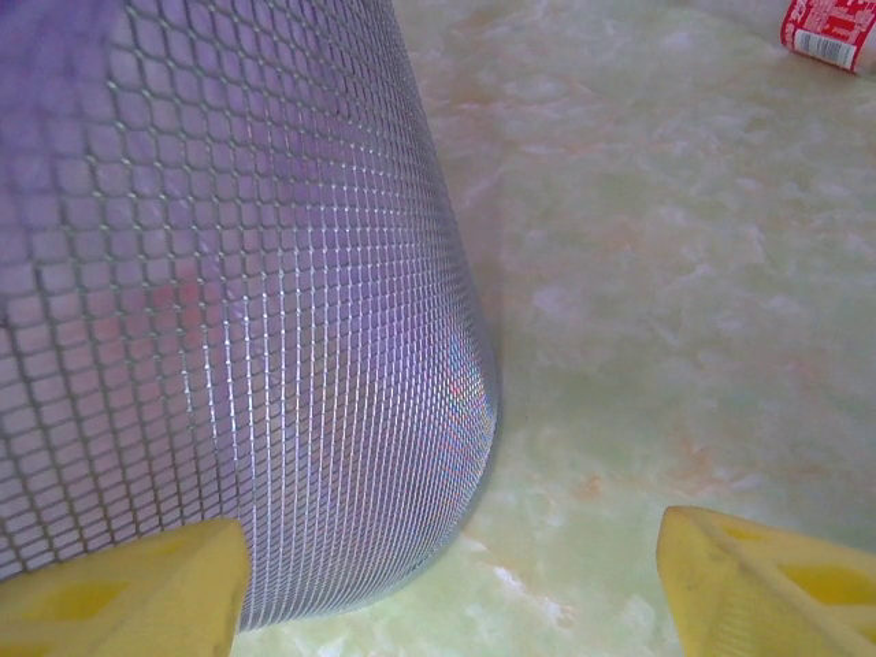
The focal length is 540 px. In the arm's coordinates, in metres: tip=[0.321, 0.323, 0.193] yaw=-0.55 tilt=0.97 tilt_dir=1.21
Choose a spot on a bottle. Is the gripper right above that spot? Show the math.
Bottle: at (828, 30)
Where the gripper would land: (554, 592)
Offset right in the image: about 0.188 m
Offset up in the image: about 0.275 m
Image right, in the arm's axes = (cos(yaw), sin(yaw)) = (cos(-0.55), sin(-0.55)) = (0.853, -0.523)
Image up, in the arm's axes = (-sin(yaw), cos(yaw)) = (0.523, 0.853)
Move = offset right * image right + offset up * image up = 0.188 * (0.853, -0.523) + 0.275 * (0.523, 0.853) = (0.304, 0.136) m
New position = tip + move = (0.321, 0.323) + (0.304, 0.136) = (0.625, 0.459) m
Distance to move = sqrt(0.304^2 + 0.136^2) = 0.333 m
Lined up (within 0.02 m)? 0.333 >= 0.02, so no
